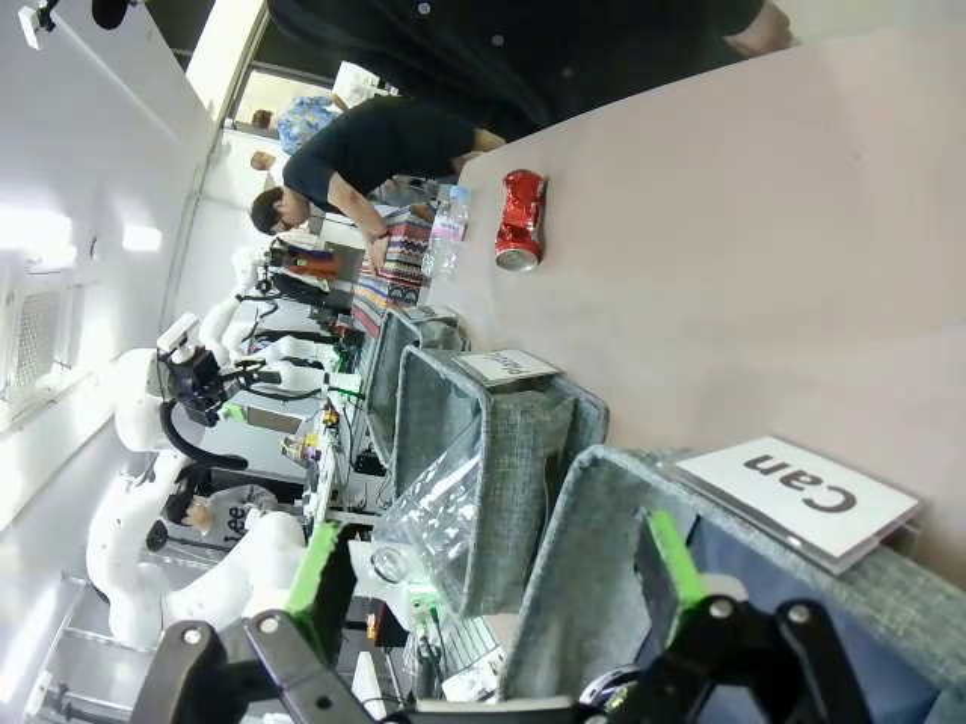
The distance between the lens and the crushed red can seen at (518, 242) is 62.1 cm.
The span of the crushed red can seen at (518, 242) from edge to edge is 4.5 cm.
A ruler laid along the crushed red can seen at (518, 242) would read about 12.7 cm.
